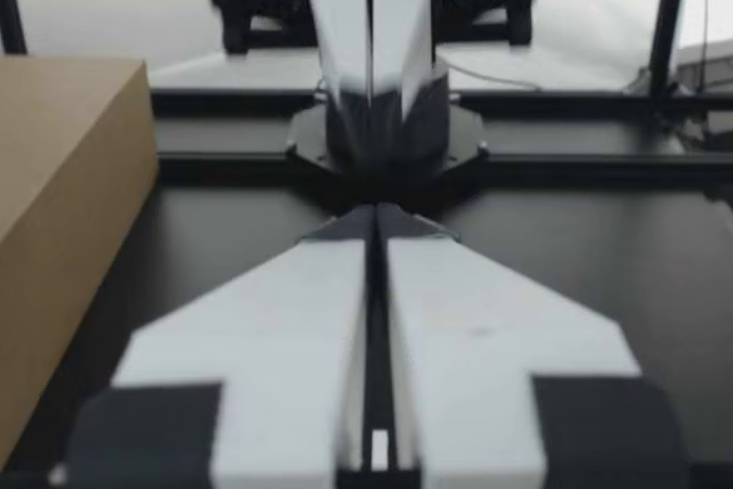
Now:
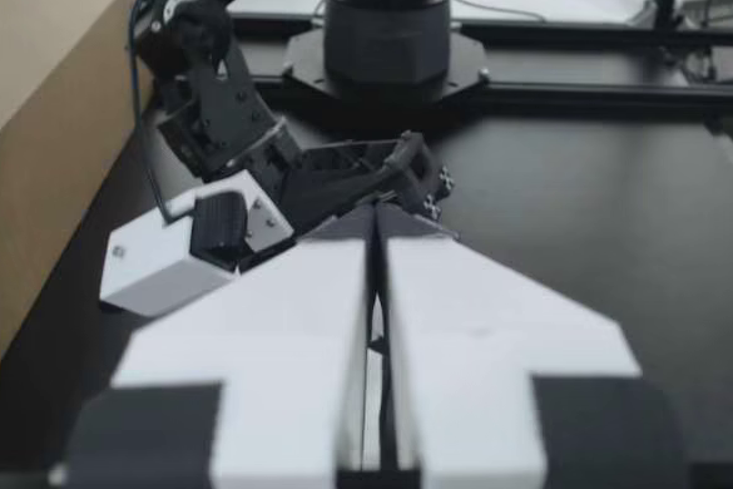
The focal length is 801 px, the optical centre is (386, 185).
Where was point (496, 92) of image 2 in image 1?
[496, 164]
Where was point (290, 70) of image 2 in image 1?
[293, 148]
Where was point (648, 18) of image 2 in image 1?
[643, 85]
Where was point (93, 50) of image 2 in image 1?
[101, 138]
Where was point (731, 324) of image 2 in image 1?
out of view
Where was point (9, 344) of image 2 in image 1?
[18, 435]
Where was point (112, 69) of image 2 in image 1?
[119, 155]
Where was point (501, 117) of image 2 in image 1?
[501, 189]
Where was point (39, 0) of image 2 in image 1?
[49, 90]
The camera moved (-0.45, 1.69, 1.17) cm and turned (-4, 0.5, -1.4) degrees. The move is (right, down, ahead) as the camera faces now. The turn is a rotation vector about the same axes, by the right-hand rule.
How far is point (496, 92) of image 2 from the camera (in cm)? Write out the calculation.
In image 1: (496, 164)
Lens distortion: small
Without the rotation = (496, 164) rotated by (4, -0.5, 1.4) degrees = (490, 111)
Disparity in y = 111 − 92 = 19 px
Pixels from centre = 111 − 185 = -74 px
Depth = (focal length × move down − pixels from centre × move ahead) ÷ disparity = (801 × 1.69 − (-74) × 1.17) ÷ 19 = (1353.69 − (-86.58)) ÷ 19 = 1440.27 ÷ 19 = 75.8 cm
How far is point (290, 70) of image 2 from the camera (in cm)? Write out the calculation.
In image 1: (293, 148)
Lens distortion: small
Without the rotation = (293, 148) rotated by (4, -0.5, 1.4) degrees = (287, 89)
Disparity in y = 89 − 70 = 19 px
Pixels from centre = 89 − 185 = -96 px
Depth = (focal length × move down − pixels from centre × move ahead) ÷ disparity = (801 × 1.69 − (-96) × 1.17) ÷ 19 = (1353.69 − (-112.32)) ÷ 19 = 1466.01 ÷ 19 = 77.2 cm
